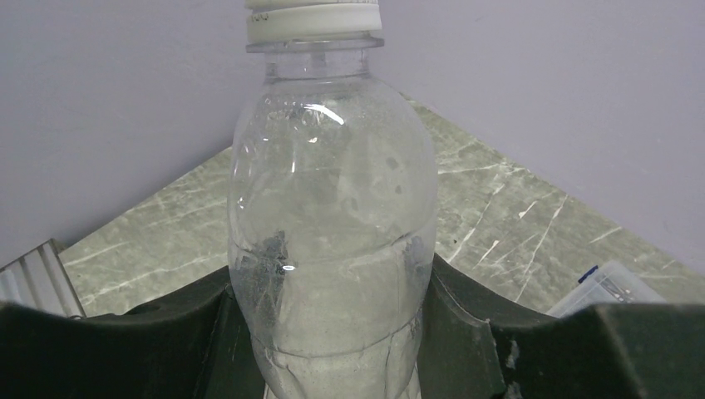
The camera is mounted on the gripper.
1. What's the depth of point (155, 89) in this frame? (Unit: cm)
Roughly 59.7 cm.
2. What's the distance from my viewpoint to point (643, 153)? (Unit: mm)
Approximately 495 mm.
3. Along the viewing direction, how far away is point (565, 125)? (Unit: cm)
Estimated at 56.0 cm.
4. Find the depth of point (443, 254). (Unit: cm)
Depth: 57.1 cm.
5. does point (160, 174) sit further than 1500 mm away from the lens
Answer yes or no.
No
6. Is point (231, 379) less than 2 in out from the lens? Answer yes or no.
No
